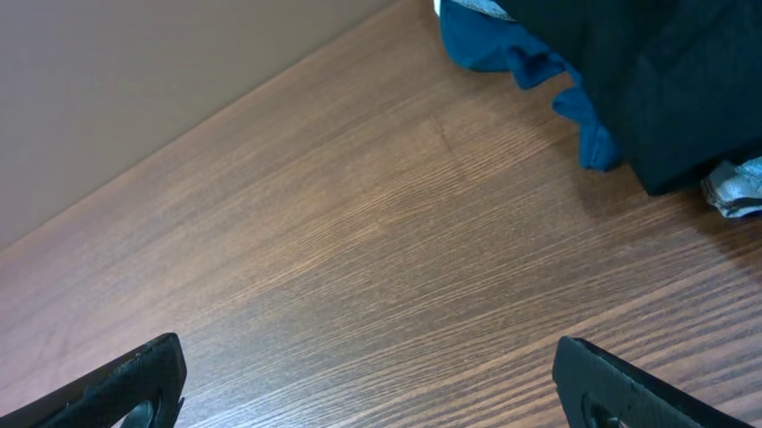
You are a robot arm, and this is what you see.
<question>Would the fabric located at (731, 186) appear on the left or right if this photo were shown unmirrored?</question>
<answer>Right.</answer>
<question>If this photo were printed and then turned round through a full circle, which side would the black garment located at (664, 54) be on, right or left?</question>
<answer>Right.</answer>
<question>Starting at the middle of the photo, does the path to the fabric located at (731, 186) head away from or towards the left border?</question>
<answer>Away from.</answer>
